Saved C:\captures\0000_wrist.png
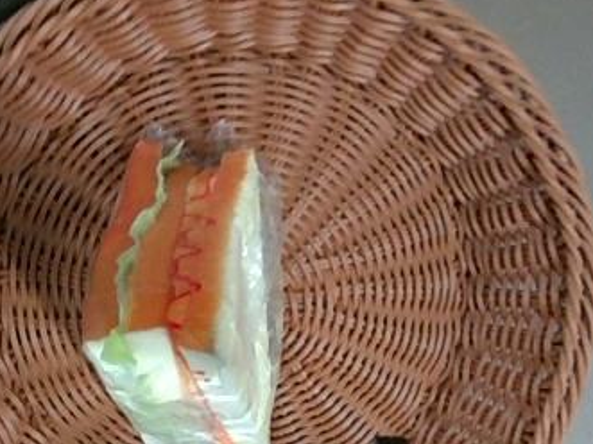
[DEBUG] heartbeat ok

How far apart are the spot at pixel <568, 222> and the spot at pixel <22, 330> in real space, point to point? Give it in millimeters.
235
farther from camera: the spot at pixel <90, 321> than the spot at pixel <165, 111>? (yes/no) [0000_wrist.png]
no
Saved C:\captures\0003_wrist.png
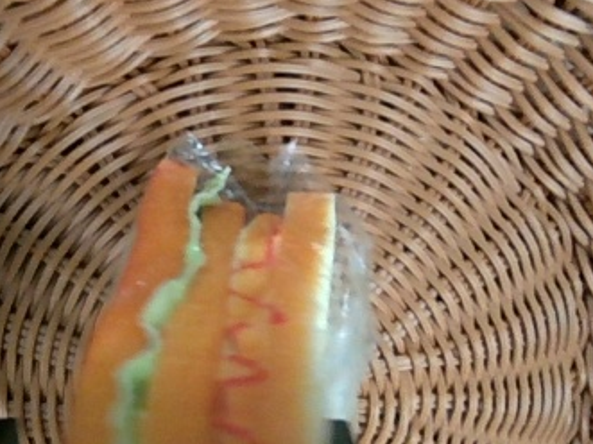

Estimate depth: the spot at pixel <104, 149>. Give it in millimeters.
198
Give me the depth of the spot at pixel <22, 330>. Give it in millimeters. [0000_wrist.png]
297
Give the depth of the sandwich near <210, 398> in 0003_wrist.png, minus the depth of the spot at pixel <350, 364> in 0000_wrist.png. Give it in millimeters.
-202
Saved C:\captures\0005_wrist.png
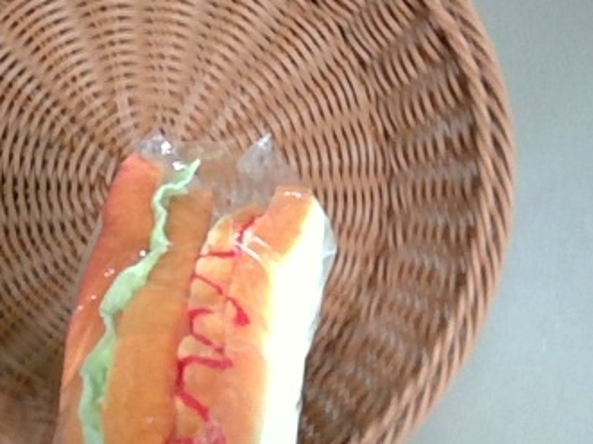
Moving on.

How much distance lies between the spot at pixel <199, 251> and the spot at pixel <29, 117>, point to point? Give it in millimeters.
175
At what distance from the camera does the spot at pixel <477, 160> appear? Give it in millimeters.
291
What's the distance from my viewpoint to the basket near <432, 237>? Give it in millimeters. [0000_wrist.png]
325
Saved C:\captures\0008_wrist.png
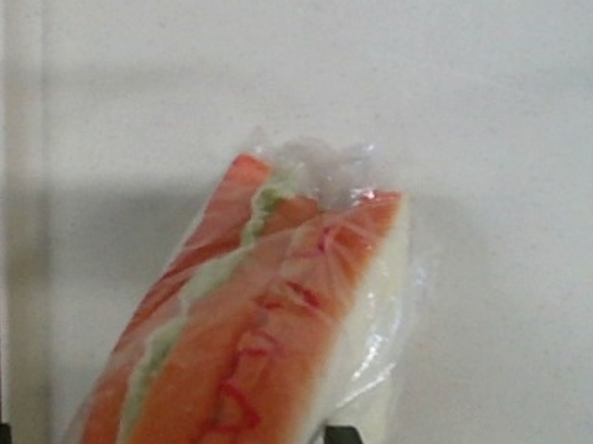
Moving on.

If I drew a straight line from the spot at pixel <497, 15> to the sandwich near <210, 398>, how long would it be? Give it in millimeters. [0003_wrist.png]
132
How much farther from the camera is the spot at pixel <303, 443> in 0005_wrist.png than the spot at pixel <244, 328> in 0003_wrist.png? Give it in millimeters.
167
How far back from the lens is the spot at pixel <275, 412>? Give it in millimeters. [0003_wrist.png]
121
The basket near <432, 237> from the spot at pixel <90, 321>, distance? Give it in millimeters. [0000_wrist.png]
175
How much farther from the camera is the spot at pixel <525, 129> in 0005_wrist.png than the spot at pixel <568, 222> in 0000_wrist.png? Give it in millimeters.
62
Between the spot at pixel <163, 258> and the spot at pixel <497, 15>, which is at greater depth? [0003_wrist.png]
spot at pixel <497, 15>
